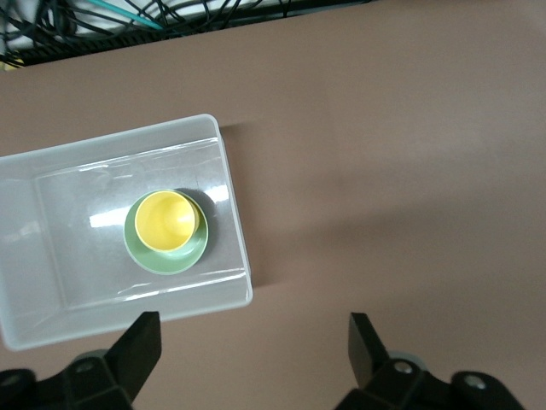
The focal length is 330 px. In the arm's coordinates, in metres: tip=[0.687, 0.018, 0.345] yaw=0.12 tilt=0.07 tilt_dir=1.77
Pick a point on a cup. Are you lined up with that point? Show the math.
Cup: pixel (166, 219)
Where the gripper would land: (271, 246)
Error right in the image ≈ -0.148 m
Error up in the image ≈ 0.045 m
Image right, in the arm's axes = (cos(yaw), sin(yaw)) = (cos(0.12), sin(0.12)) = (0.993, 0.120)
Image up, in the arm's axes = (-sin(yaw), cos(yaw)) = (-0.120, 0.993)
Move = error right × image right + error up × image up = -0.148 × (0.993, 0.120) + 0.045 × (-0.120, 0.993) = (-0.152, 0.027) m
Target = tip + move = (0.687, 0.018) + (-0.152, 0.027) = (0.535, 0.045) m
Distance to move = √((-0.152)² + 0.027²) = 0.154 m
Lined up (within 0.02 m)? 0.154 ≥ 0.02, so no
